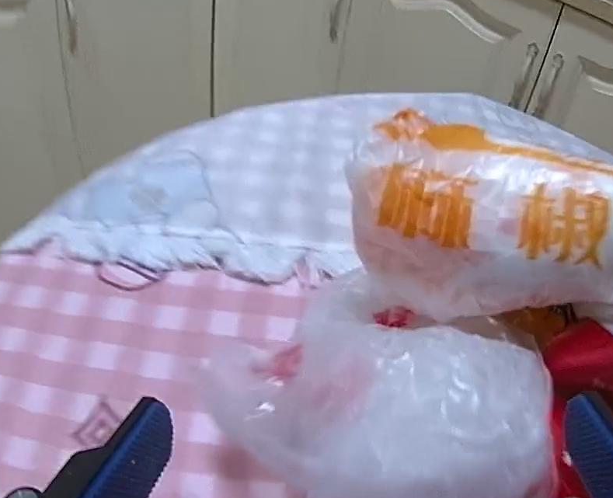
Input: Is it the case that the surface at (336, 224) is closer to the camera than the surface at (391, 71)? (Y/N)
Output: Y
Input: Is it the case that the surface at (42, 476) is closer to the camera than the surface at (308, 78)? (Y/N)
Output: Y
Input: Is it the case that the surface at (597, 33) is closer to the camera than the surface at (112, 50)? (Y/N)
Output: Y
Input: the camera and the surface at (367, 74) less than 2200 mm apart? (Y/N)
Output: Y
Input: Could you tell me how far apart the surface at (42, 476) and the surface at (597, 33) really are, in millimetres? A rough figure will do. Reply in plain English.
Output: In the real scene, the surface at (42, 476) and the surface at (597, 33) are separated by 853 mm, point to point.
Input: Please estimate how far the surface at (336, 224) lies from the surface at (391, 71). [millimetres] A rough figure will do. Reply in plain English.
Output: Straight-line distance, the surface at (336, 224) to the surface at (391, 71): 762 mm.
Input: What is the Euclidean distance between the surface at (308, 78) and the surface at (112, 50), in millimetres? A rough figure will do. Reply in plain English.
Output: The surface at (308, 78) and the surface at (112, 50) are 458 mm apart.
